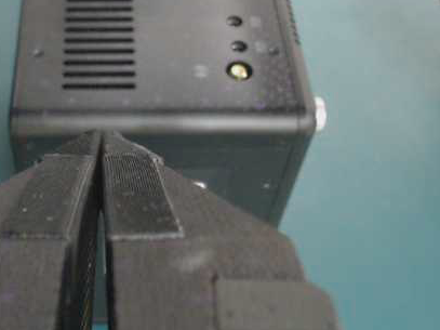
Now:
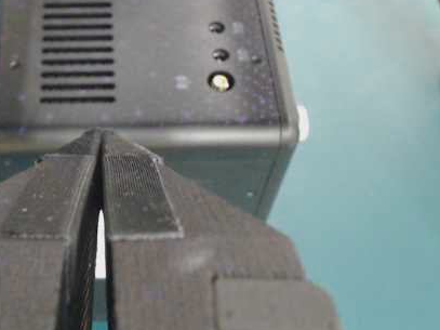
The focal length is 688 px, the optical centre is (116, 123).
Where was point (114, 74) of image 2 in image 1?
[134, 62]
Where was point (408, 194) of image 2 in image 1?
[422, 206]
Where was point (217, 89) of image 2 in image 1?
[236, 78]
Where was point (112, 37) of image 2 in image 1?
[133, 29]
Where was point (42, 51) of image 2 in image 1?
[65, 41]
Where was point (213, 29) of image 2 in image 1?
[231, 23]
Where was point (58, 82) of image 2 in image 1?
[81, 70]
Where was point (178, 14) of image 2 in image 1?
[197, 9]
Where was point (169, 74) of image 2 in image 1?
[188, 63]
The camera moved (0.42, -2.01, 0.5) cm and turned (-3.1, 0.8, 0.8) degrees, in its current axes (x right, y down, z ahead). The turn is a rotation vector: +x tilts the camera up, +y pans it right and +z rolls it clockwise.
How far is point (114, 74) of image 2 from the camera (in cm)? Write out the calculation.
Same point in image 1: (134, 62)
Lens distortion: small
Without the rotation = (134, 62) rotated by (3.1, -0.8, -0.8) degrees = (123, 24)
Parallax in y = 24 - 74 = -50 px
Pixels from centre = 24 - 123 = -99 px
Depth = (focal length · move down - pixels from centre · move ahead) / parallax = (688 · (-2.01) - (-99) · 0.5) / (-50) = (-1382.88 - (-49.5)) / (-50) = -1333.38 / (-50) = 26.7 cm
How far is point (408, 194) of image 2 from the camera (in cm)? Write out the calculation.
Same point in image 1: (422, 206)
Lens distortion: small
Without the rotation = (422, 206) rotated by (3.1, -0.8, -0.8) degrees = (410, 164)
Parallax in y = 164 - 194 = -30 px
Pixels from centre = 164 - 123 = 41 px
Depth = (focal length · move down - pixels from centre · move ahead) / parallax = (688 · (-2.01) - 41 · 0.5) / (-30) = (-1382.88 - 20.5) / (-30) = -1403.38 / (-30) = 46.8 cm
